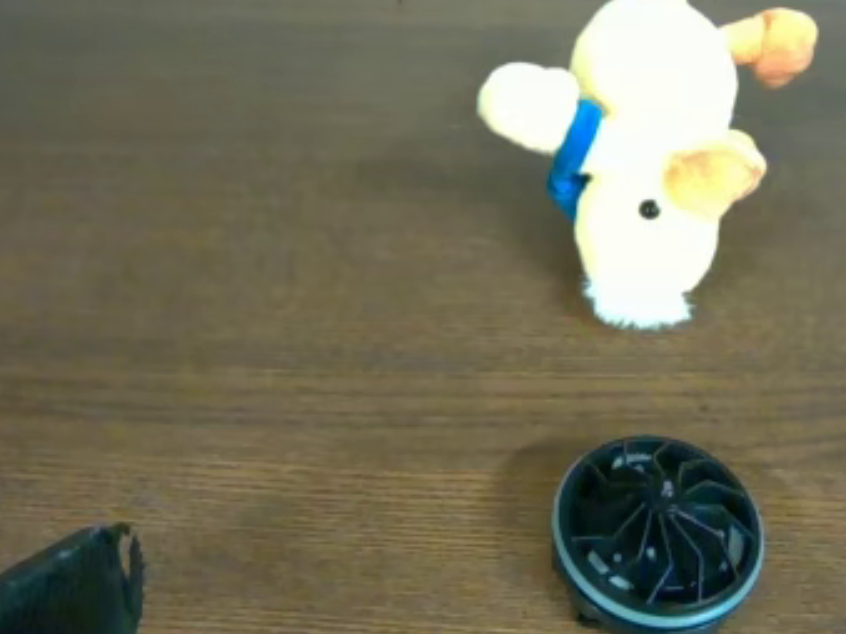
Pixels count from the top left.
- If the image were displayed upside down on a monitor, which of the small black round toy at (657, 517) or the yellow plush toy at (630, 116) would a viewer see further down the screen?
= the yellow plush toy
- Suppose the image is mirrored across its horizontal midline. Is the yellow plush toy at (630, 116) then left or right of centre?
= right
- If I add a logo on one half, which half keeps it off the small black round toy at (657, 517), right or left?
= left
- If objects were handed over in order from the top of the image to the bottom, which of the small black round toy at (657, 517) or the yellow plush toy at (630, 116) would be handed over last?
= the small black round toy
